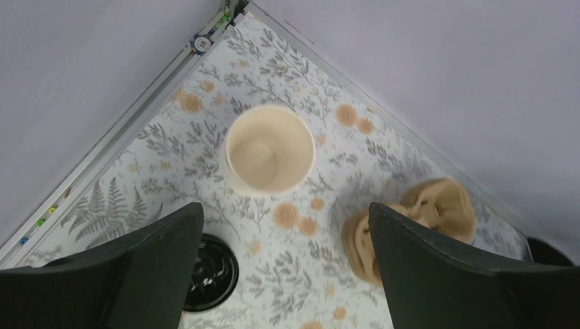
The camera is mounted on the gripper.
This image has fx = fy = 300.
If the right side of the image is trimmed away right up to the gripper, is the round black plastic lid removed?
No
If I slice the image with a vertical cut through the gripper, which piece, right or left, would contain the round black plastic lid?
Left
